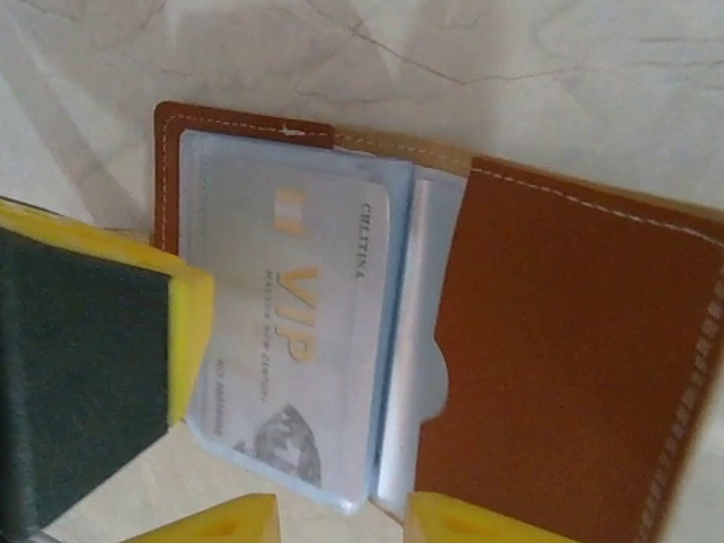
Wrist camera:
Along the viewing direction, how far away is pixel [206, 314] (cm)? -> 14.6cm
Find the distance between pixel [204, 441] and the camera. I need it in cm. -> 18.9cm
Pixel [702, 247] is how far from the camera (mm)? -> 124mm
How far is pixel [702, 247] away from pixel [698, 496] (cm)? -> 5.9cm
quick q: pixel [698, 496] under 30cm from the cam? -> yep
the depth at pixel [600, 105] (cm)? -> 13.1cm
